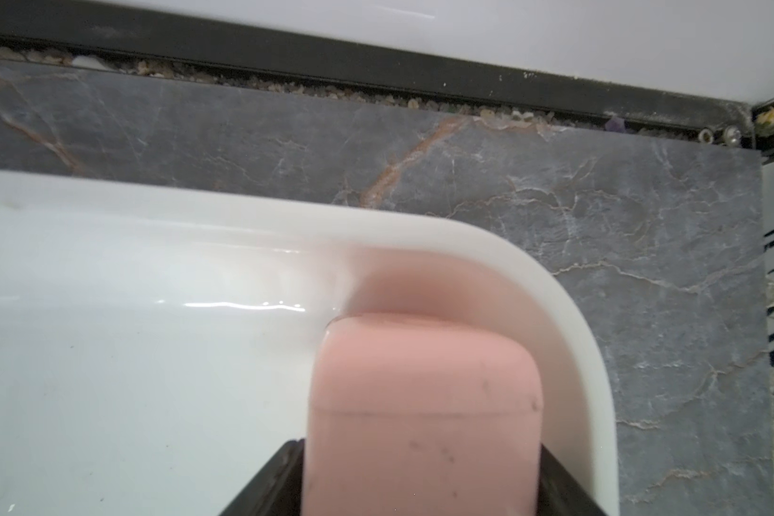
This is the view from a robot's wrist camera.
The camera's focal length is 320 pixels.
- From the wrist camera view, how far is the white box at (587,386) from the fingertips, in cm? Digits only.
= 5.2
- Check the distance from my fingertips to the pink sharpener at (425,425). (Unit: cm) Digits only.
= 3.8
